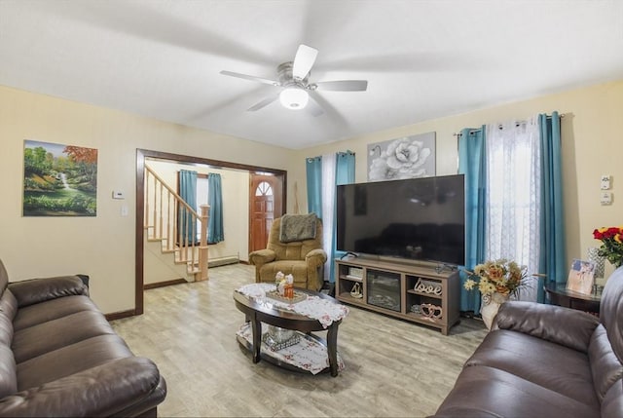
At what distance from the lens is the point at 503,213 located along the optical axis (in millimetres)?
3000

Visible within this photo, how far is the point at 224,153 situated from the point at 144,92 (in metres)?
1.56

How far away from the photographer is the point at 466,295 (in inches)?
127

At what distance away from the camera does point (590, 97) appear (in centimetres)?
261

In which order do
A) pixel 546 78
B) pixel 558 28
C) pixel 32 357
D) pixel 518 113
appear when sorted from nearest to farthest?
1. pixel 32 357
2. pixel 558 28
3. pixel 546 78
4. pixel 518 113

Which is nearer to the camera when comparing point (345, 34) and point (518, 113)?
point (345, 34)

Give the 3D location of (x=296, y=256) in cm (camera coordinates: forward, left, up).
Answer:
(447, 24, -75)

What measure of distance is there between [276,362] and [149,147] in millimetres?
2921

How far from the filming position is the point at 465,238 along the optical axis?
304 centimetres

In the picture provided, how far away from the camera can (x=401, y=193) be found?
3.46 meters

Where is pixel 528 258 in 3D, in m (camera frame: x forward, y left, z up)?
(2.86, -2.17, -0.50)

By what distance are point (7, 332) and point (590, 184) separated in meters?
4.48

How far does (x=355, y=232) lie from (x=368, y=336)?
1458mm

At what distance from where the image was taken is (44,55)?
2123 millimetres

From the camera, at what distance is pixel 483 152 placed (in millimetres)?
3137

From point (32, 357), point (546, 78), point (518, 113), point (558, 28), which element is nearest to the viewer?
point (32, 357)

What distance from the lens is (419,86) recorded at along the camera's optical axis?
2631 mm

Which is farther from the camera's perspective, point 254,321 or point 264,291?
point 264,291

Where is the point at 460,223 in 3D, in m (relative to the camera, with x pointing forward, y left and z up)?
(3.00, -1.57, -0.15)

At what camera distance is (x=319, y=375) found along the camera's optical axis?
82.6 inches

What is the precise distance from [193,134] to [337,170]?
2137 millimetres

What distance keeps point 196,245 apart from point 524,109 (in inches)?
226

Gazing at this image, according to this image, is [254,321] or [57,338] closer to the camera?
[57,338]
